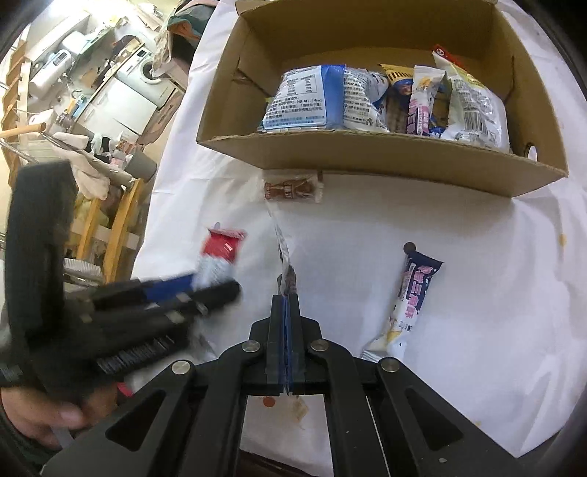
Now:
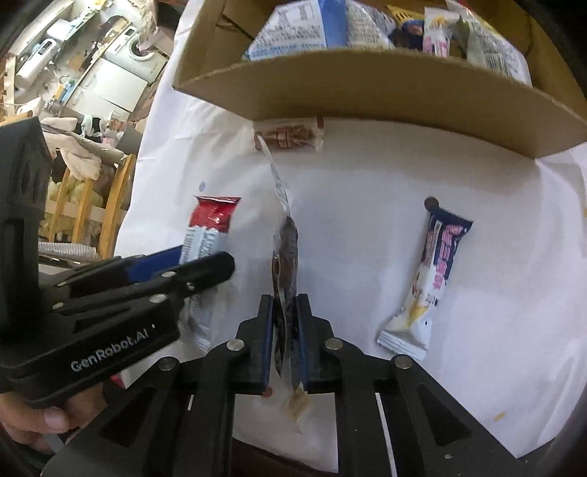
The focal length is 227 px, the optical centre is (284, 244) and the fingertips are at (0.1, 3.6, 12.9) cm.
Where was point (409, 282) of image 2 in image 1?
[387, 313]
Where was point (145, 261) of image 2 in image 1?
[161, 284]
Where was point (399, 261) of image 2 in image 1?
[380, 296]
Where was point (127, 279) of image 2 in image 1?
[145, 299]
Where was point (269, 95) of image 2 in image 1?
[278, 155]
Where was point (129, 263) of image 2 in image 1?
[147, 285]
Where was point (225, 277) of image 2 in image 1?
[231, 301]
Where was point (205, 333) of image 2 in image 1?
[213, 349]
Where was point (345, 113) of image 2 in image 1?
[341, 168]
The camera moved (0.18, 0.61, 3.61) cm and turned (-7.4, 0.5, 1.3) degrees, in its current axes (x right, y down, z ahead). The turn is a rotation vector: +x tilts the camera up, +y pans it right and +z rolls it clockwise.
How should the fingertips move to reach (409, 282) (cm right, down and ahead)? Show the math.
Same point in image 1: (387, 313)
Lens distortion: noticeable, but triangulation still works here
With the camera's turn undone = (387, 313) rotated by (7.4, -0.5, -1.3) degrees = (383, 280)
Disparity in x = 383 − 409 = -26 px
Pixels from centre = 383 − 284 = 99 px
Depth = (focal length × move right − pixels from centre × move ahead) / disparity = (227 × 0.18 − 99 × 3.61) / (-26) = (40.86 − 357.39) / (-26) = -316.53 / (-26) = 12.2 cm
Right of the camera ≈ 7.6 cm
Down from the camera ≈ 2.4 cm
Offset = (right, down, depth) − fingertips = (7.6, 2.4, 12.2) − (0.1, 3.6, 12.9) = (7.5, -1.2, -0.7) cm
Between the fingers? no
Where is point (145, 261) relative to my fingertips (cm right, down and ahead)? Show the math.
Same point in image 1: (161, 284)
Lens distortion: too large to triangulate
Depth ≈ 12.8 cm
Right of the camera ≈ -9.1 cm
Down from the camera ≈ 1.1 cm
Offset = (right, down, depth) − fingertips = (-9.1, 1.1, 12.8) − (0.1, 3.6, 12.9) = (-9.2, -2.5, -0.1) cm
Between the fingers? no
